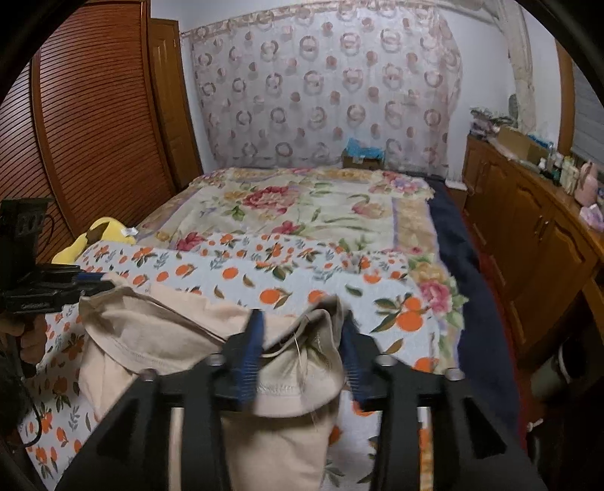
Along the viewing direction, how far away is the spot at (x=418, y=104)? (Unit: meters) Reply in plain English.
Answer: The spot at (x=418, y=104) sits 1.32 metres from the camera.
I wonder if the spot at (x=205, y=113) is further away from the camera than the spot at (x=362, y=348).
Answer: Yes
Looking at this photo, what's the depth of the spot at (x=386, y=112)? (Unit: meters) Reply in plain English.
Answer: The camera is separated from the spot at (x=386, y=112) by 1.44 metres.
For my depth test, please say which of the spot at (x=452, y=178) and the spot at (x=139, y=108) is the farther object. Reply in plain English.
Answer: Between the spot at (x=452, y=178) and the spot at (x=139, y=108), the object deeper in the scene is the spot at (x=452, y=178).
Estimate the distance from the camera to the spot at (x=293, y=88). (Unit: meters) Reply in plain English.
Answer: The camera sees the spot at (x=293, y=88) at a depth of 1.47 metres.
